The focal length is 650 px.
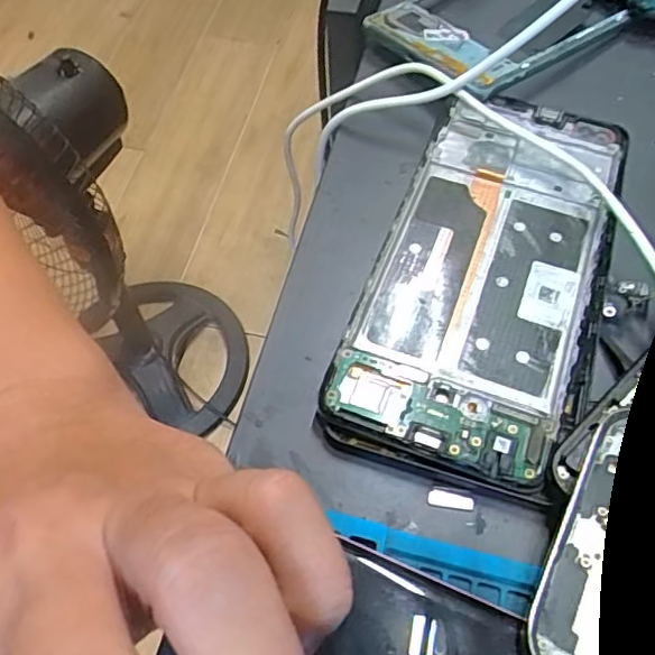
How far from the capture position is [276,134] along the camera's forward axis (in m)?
1.299

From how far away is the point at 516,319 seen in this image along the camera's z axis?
212mm

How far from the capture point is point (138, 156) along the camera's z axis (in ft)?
4.339

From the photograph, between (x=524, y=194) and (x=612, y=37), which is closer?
(x=524, y=194)

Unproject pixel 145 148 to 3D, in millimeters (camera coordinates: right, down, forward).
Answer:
(-382, -375, 1360)

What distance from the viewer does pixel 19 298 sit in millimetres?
215

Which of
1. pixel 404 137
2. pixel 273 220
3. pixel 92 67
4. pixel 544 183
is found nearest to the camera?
pixel 544 183

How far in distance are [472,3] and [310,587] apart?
0.957 ft

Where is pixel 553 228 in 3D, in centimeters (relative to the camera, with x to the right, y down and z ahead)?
(8.0, -3.5, 23.0)

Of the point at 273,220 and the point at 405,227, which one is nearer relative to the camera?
the point at 405,227

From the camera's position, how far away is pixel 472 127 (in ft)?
0.834

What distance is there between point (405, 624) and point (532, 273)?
12.1 centimetres

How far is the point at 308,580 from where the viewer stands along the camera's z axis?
4.98 inches

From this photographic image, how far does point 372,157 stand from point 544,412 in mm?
125

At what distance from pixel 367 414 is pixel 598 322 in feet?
0.276

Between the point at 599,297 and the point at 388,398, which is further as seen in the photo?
the point at 599,297

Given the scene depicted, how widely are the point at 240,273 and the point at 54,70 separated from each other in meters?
0.574

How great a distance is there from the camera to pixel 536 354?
0.205m

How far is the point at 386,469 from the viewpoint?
196 millimetres

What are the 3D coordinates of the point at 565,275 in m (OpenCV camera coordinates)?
(0.080, -0.018, 0.219)

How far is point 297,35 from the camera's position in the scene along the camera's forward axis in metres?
1.397

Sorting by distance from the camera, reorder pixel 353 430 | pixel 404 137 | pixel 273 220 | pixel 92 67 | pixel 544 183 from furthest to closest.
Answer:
pixel 273 220 > pixel 92 67 > pixel 404 137 > pixel 544 183 > pixel 353 430

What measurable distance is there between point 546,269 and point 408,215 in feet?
0.167
